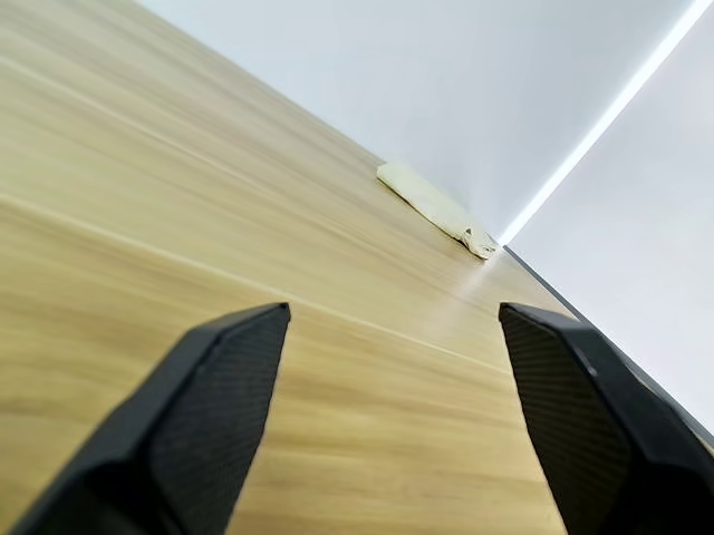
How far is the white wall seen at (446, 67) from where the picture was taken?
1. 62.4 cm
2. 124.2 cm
1.
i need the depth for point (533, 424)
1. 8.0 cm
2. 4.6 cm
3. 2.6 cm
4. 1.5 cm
1.
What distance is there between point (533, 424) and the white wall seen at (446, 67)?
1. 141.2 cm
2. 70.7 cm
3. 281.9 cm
2.
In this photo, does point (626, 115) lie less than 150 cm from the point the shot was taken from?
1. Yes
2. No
1.
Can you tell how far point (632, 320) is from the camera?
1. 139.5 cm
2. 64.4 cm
2.
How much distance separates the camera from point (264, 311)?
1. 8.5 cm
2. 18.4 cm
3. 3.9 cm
1.
